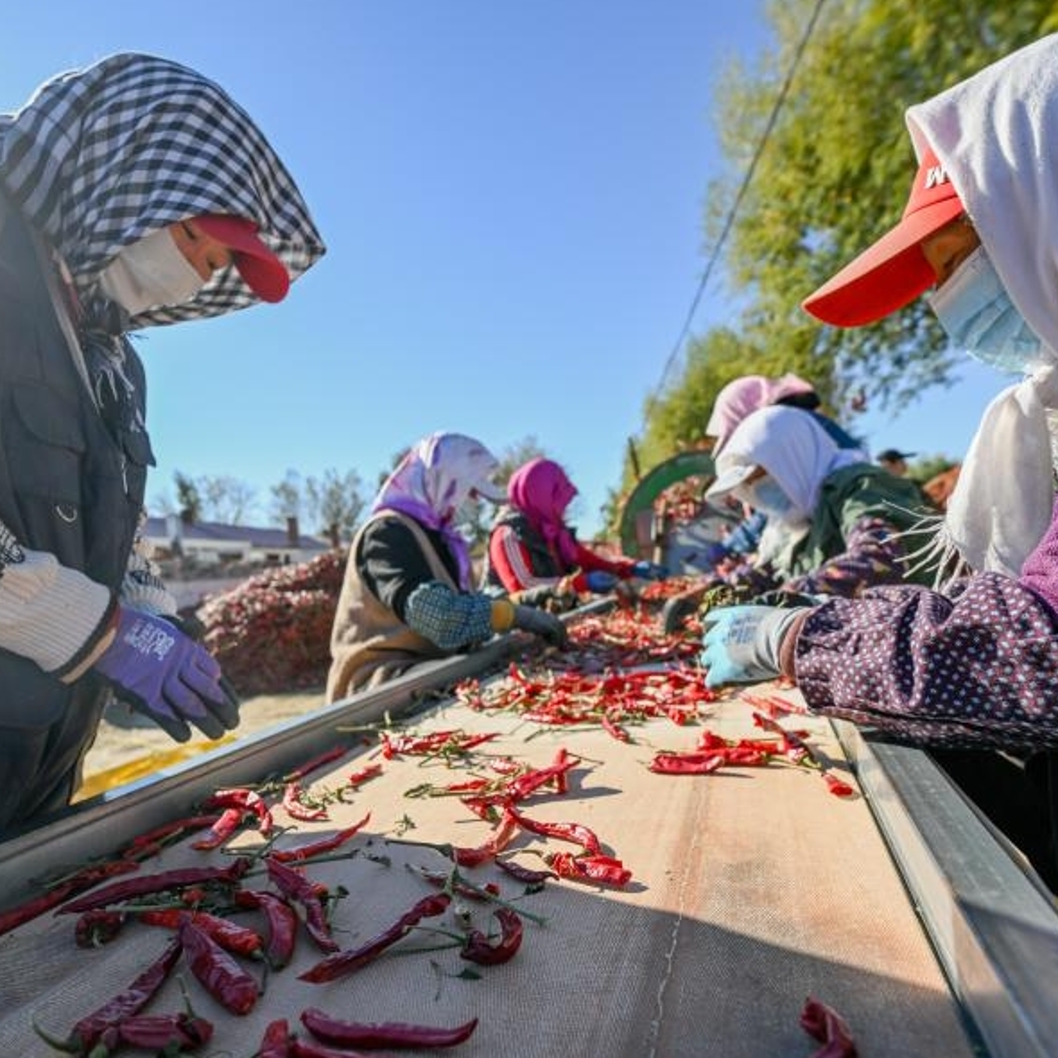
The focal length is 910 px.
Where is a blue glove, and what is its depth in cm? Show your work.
Position in the image: (167, 676)
Edge pixels: (115, 632), (235, 727)
Span in the image = √((235 - 115)² + (727 - 632)²) = 153 px
Physical span ≈ 14.3 cm
Depth = focal length × physical span / span in the image = 910 × 14.3 / 153 = 85.1 cm
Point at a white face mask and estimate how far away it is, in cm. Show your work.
Position in the image: (149, 275)
Edge pixels: (97, 284), (192, 268)
Span in the image = √((192 - 97)² + (284 - 268)²) = 96 px
Physical span ≈ 9.9 cm
Depth = focal length × physical span / span in the image = 910 × 9.9 / 96 = 93.8 cm
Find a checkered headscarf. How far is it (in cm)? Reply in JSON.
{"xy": [138, 173], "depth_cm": 85.7}
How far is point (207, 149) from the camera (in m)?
0.877
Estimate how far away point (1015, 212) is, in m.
0.759
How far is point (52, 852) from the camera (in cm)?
71.0
